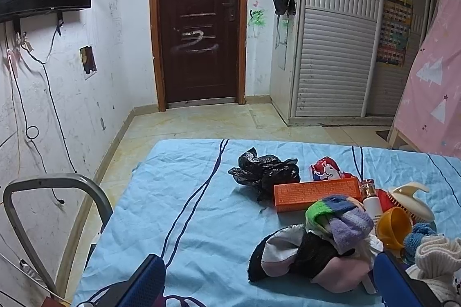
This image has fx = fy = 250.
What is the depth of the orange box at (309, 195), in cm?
26.5
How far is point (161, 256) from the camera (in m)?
0.21
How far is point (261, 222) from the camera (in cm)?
26.1
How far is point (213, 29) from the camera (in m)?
2.01
